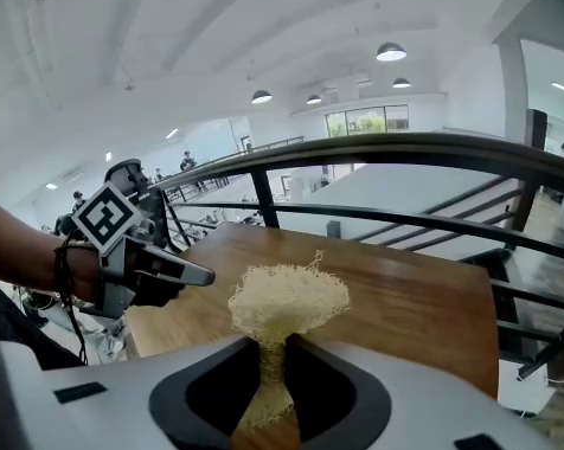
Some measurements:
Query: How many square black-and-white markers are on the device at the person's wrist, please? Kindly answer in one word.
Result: One
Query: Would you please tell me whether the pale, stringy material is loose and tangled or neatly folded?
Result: The pale, stringy material is loose and tangled.
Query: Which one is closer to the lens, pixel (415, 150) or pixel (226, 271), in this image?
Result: Pixel (415, 150).
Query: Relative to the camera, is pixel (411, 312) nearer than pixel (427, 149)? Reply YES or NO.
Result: YES.
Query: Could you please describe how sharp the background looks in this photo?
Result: The background looks rather soft and blurry.
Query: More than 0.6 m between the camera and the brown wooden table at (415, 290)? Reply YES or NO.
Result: NO.
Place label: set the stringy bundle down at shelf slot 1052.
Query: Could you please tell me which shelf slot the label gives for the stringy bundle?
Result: Shelf slot 1052
